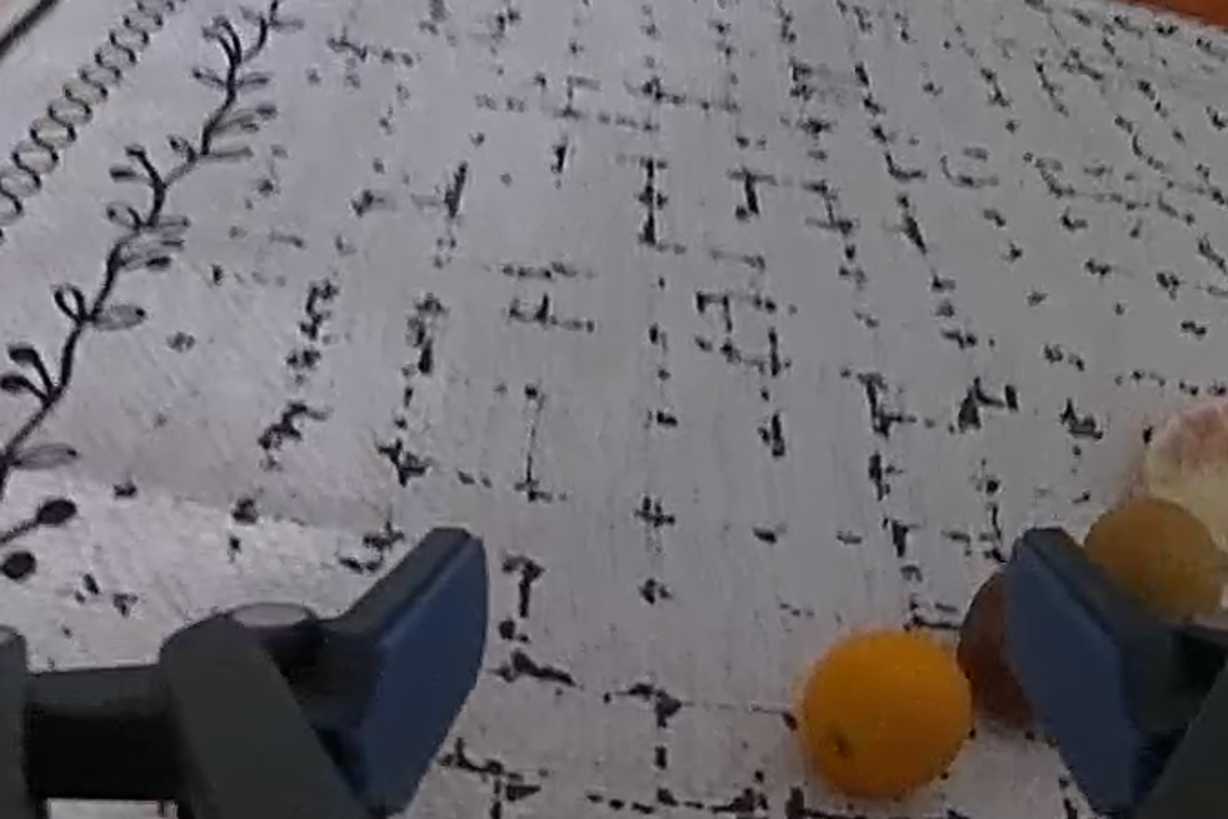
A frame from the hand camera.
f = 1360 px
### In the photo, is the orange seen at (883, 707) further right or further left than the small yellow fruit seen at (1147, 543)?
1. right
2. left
2. left

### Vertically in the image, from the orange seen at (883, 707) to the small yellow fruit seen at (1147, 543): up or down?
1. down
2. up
2. up

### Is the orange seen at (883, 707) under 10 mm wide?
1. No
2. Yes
1. No

